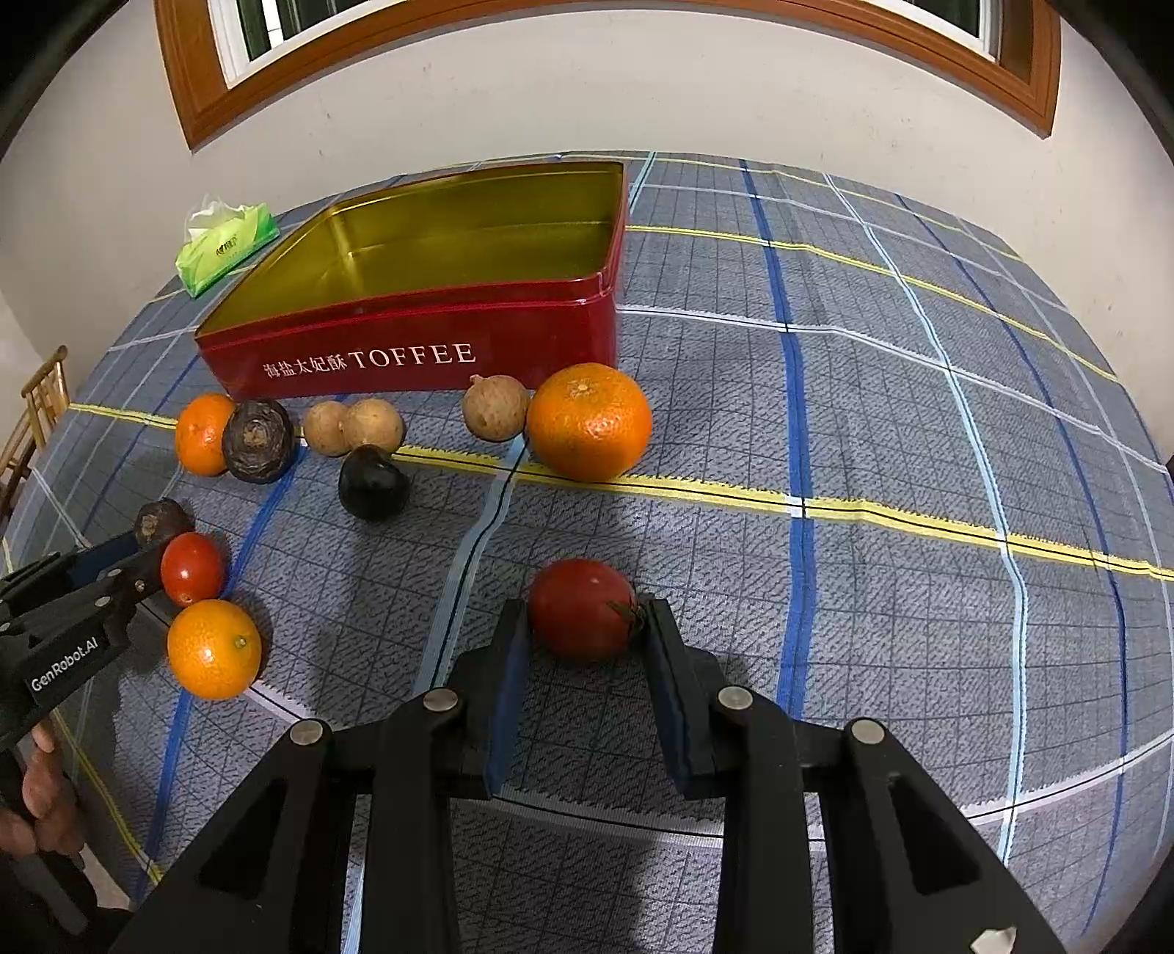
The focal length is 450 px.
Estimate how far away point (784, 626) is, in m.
0.123
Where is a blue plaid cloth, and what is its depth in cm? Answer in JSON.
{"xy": [879, 409], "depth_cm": 16.8}
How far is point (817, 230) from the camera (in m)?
0.277
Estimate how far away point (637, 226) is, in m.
0.275
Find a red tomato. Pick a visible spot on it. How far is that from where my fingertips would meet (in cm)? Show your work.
Where the fingertips would meet: at (589, 622), depth ≈ 12.9 cm
Red tomato: at (583, 607), depth ≈ 10.7 cm
Forward = object depth - fingertip depth = 10.7 - 12.9 = -2.2 cm
Right of the fingertips ≈ -0.1 cm
Down from the fingertips ≈ -1.0 cm
Total distance = √(forward² + right² + down²) = √((-2.2)² + (-0.1)² + (-1.0)²) = 2.4 cm
